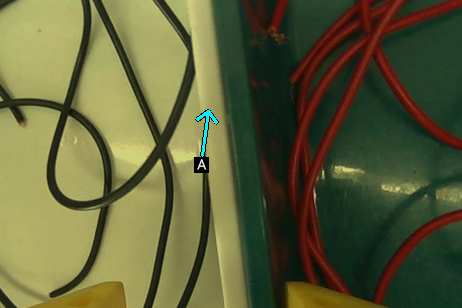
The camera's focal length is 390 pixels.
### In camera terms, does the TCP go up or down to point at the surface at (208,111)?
I'd say up.

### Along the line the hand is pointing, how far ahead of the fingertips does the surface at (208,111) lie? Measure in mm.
The surface at (208,111): 9 millimeters.

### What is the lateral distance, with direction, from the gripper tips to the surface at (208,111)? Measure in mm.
Close to 1 millimeter to the right.

